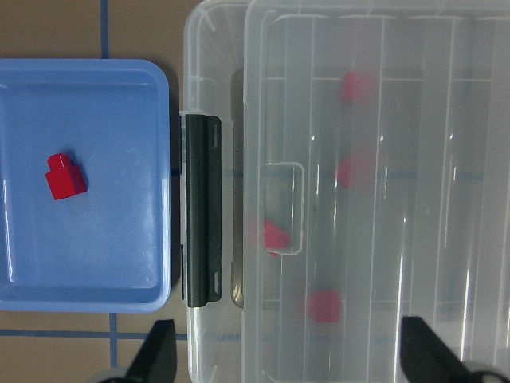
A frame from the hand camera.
For the fingers to point right at the red block at column 64, row 179, the wrist-cam view says move up.
The side-to-side move that centers the gripper on the red block at column 64, row 179 is 0.27 metres left.
The red block at column 64, row 179 lies ahead of the gripper tips, along the gripper axis, by 0.33 metres.
